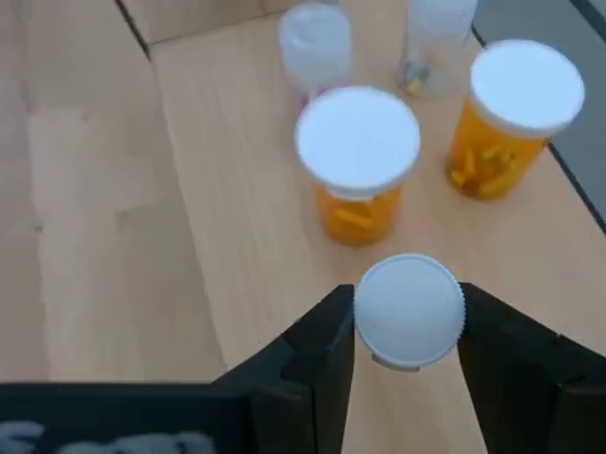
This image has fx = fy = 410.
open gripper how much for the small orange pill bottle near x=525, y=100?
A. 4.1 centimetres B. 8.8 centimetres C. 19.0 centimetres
A. 4.1 centimetres

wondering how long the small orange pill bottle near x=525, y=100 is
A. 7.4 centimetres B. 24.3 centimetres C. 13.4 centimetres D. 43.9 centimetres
A. 7.4 centimetres

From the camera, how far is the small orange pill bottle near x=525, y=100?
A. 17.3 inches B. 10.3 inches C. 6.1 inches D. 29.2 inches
C. 6.1 inches

